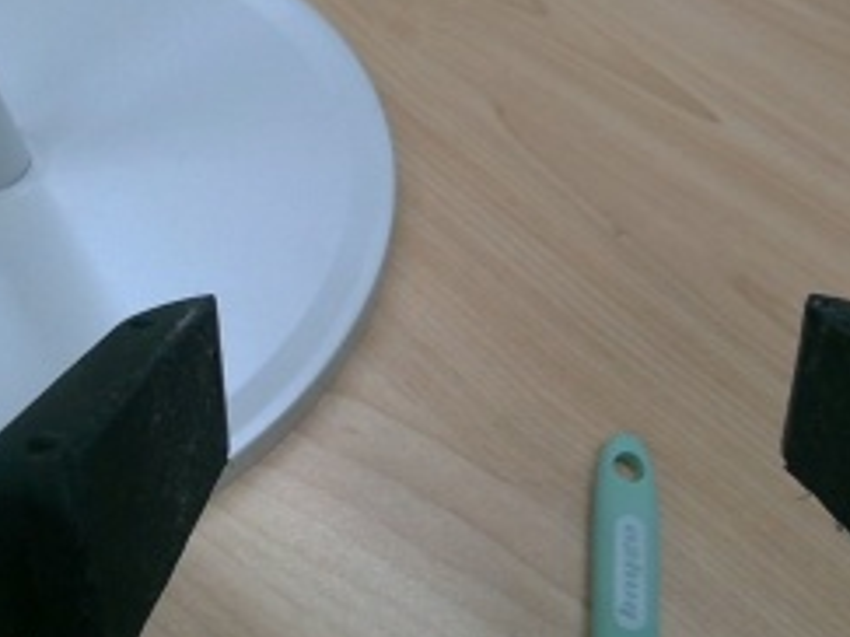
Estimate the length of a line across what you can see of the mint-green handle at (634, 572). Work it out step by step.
True size ~ 1.5 cm
Opposite edges: (592, 572), (659, 572)
Size in the image = 659 - 592 = 67 px
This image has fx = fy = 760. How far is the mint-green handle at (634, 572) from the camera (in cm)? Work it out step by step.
Distance = focal length * true size / size in the image = 760 * 1.5 / 67 = 17.0 cm
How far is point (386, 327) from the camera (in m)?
0.20
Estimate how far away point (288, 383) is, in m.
0.17
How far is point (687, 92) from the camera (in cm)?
25.6
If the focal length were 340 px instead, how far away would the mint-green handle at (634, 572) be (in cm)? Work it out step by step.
Distance = focal length * true size / size in the image = 340 * 1.5 / 67 = 7.6 cm
